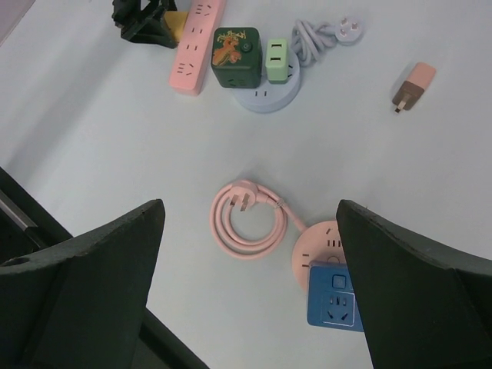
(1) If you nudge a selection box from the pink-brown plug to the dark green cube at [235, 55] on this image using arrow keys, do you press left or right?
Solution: left
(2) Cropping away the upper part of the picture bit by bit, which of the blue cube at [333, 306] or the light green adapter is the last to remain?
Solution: the blue cube
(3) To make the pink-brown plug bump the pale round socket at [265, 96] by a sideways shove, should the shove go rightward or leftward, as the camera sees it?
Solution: leftward
